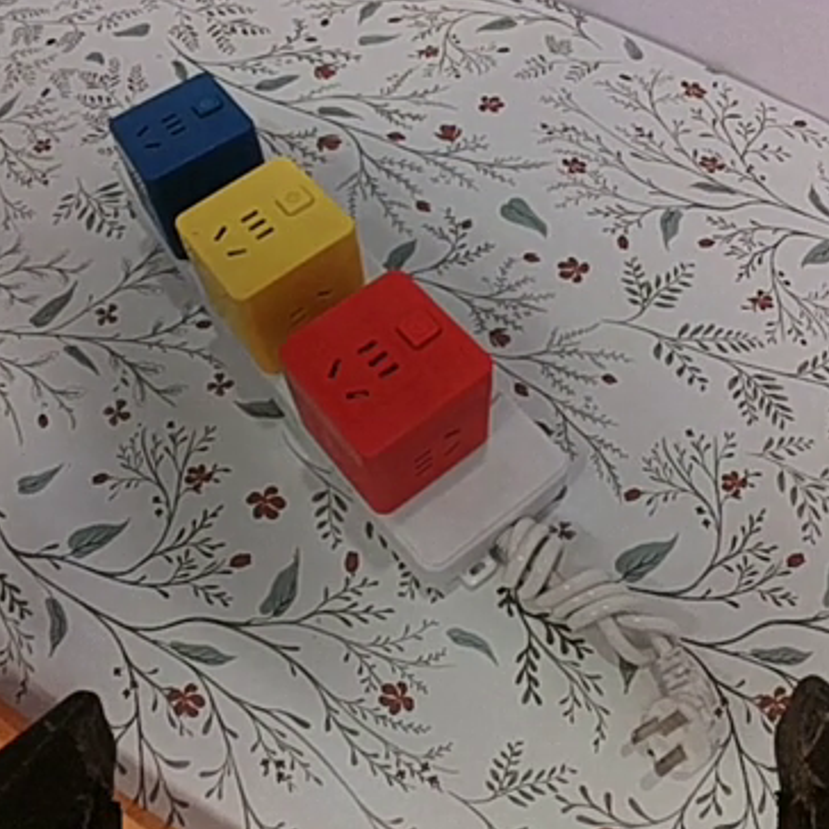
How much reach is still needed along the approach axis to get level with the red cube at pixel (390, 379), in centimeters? ~18.0 centimeters.
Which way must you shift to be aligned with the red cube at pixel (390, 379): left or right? Left.
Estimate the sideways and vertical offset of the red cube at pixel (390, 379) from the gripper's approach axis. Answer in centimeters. Left 1.6 centimeters and down 4.0 centimeters.
